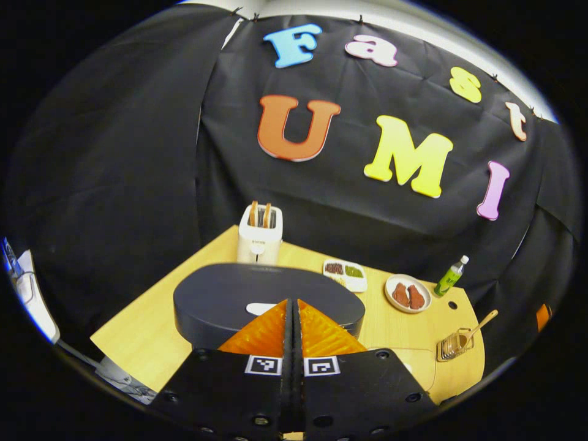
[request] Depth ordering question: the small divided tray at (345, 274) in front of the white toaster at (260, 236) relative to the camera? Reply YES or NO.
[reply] NO
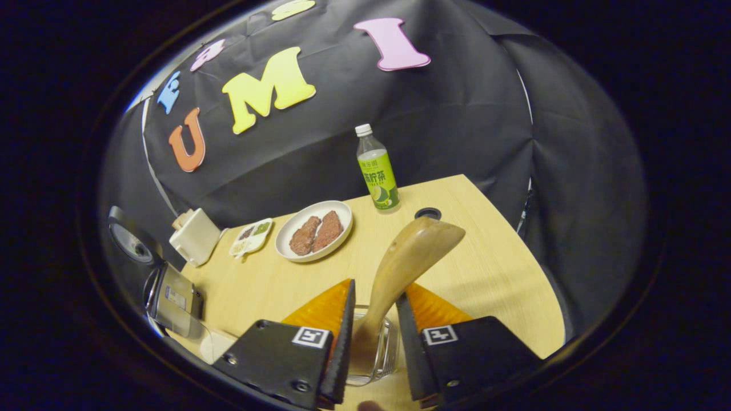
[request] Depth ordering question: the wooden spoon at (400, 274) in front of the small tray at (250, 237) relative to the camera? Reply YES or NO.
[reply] YES
